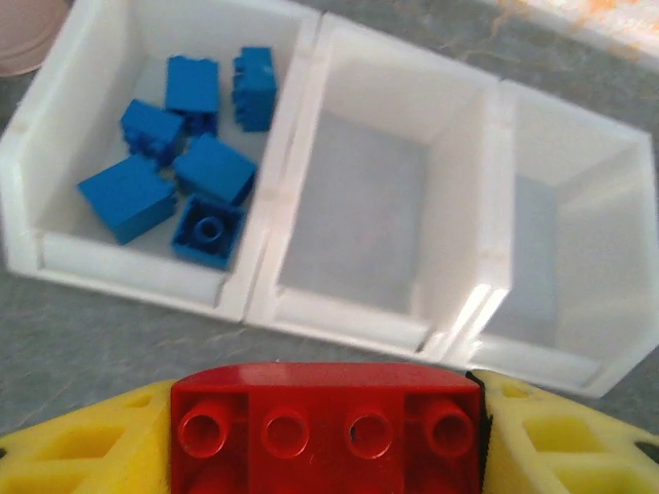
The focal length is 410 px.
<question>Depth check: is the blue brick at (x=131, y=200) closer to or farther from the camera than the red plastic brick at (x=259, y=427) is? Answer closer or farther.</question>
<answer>farther</answer>
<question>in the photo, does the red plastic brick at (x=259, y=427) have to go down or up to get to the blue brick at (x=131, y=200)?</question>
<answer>up</answer>
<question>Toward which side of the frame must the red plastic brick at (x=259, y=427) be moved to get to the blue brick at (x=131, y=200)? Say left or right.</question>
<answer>left</answer>
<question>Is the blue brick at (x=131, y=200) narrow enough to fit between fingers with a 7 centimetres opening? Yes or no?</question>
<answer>Yes</answer>
